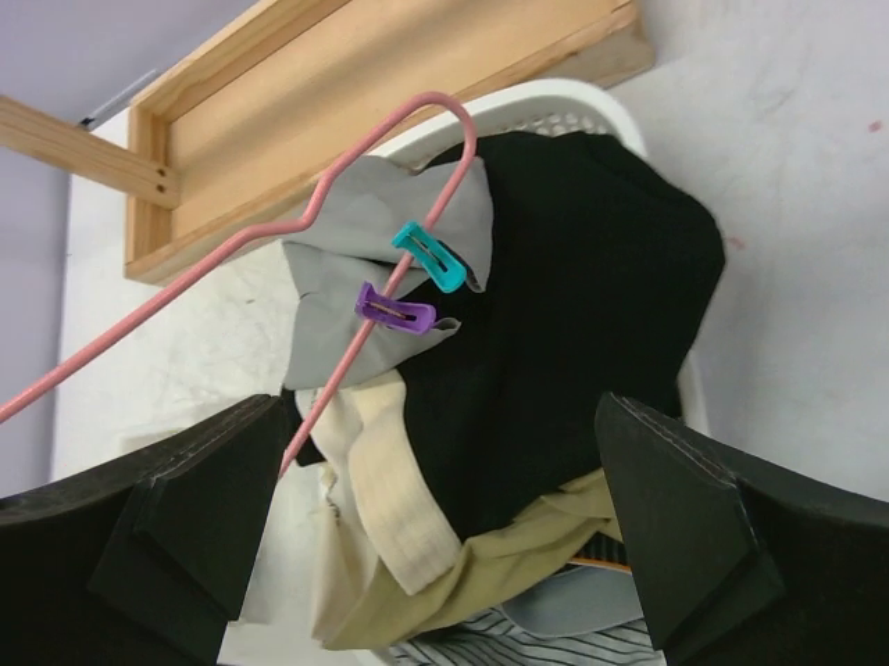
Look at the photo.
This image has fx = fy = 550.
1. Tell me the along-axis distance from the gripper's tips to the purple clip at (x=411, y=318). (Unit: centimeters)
Approx. 5.7 centimeters
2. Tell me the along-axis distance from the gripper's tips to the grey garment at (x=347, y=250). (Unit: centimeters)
Approx. 16.1 centimeters
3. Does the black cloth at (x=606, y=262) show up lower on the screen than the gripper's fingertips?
No
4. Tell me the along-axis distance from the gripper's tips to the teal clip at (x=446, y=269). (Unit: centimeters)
Approx. 7.5 centimeters
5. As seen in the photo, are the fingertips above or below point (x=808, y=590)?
Above
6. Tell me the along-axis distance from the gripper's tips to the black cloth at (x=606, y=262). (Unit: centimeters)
Approx. 9.9 centimeters
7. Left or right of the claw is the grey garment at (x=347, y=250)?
Left
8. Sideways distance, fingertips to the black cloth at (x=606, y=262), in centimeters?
7.6 centimeters right
